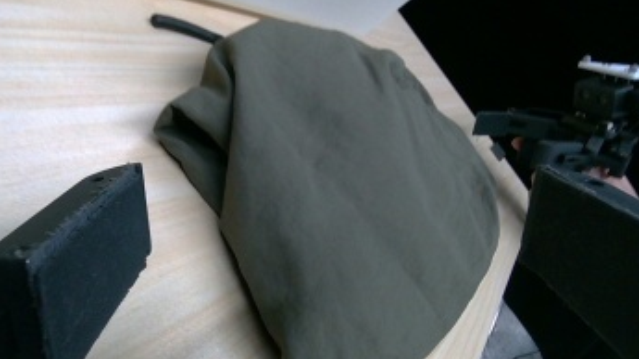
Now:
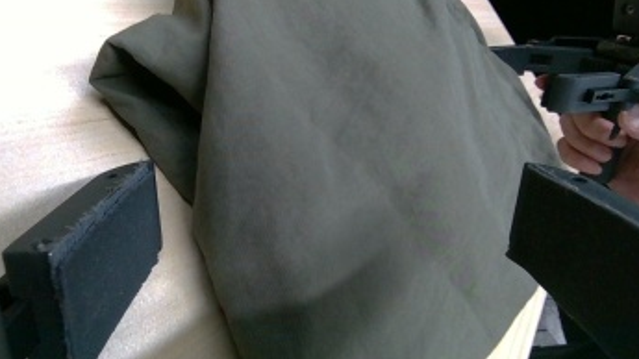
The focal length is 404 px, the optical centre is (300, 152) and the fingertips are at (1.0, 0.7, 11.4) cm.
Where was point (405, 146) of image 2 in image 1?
[364, 170]
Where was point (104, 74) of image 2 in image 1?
[163, 126]
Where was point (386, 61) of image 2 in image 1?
[348, 115]
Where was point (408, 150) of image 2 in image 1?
[366, 173]
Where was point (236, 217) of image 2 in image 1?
[253, 212]
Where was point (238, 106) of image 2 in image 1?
[253, 142]
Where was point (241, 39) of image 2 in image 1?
[253, 101]
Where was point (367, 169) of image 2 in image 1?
[338, 184]
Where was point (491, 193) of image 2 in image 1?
[433, 210]
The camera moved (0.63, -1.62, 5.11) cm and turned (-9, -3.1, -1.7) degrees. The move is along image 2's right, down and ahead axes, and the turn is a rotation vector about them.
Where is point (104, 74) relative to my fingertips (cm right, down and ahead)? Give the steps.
Same point in image 1: (163, 126)
Lens distortion: small
Without the rotation = (163, 126) rotated by (9, 3.1, 1.7) degrees = (186, 58)
Disparity in x = 186 - 104 = 82 px
Pixels from centre = 186 - 300 = -114 px
Depth = (focal length * move right - pixels from centre * move ahead) / disparity = (404 * 0.63 - (-114) * 5.11) / 82 = (254.52 - (-582.54)) / 82 = 837.06 / 82 = 10.2 cm
Right of the camera = (x - centre x) * depth / focal length = (104 - 300) * 10.2 / 404 = -4.9 cm
Down from the camera = (y - centre y) * depth / focal length = (74 - 152) * 10.2 / 404 = -2.0 cm
Offset = (right, down, depth) - fingertips = (-4.9, -2.0, 10.2) - (1.0, 0.7, 11.4) = (-5.9, -2.7, -1.2) cm
Would closing now pinch that exact spot? no
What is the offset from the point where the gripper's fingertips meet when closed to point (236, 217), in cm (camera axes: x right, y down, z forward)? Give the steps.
Same point in image 1: (253, 212)
Lens distortion: small
Without the rotation = (253, 212) rotated by (9, 3.1, 1.7) degrees = (275, 147)
Disparity in y = 147 - 217 = -70 px
Pixels from centre = 147 - 152 = -5 px
Depth = (focal length * move down - pixels from centre * move ahead) / disparity = (404 * (-1.62) - (-5) * 5.11) / (-70) = (-654.48 - (-25.55)) / (-70) = -628.93 / (-70) = 9.0 cm
Right of the camera = (x - centre x) * depth / focal length = (236 - 300) * 9.0 / 404 = -1.4 cm
Down from the camera = (y - centre y) * depth / focal length = (217 - 152) * 9.0 / 404 = 1.4 cm
Offset = (right, down, depth) - fingertips = (-1.4, 1.4, 9.0) - (1.0, 0.7, 11.4) = (-2.4, 0.7, -2.4) cm
Would closing now pinch that exact spot? maybe
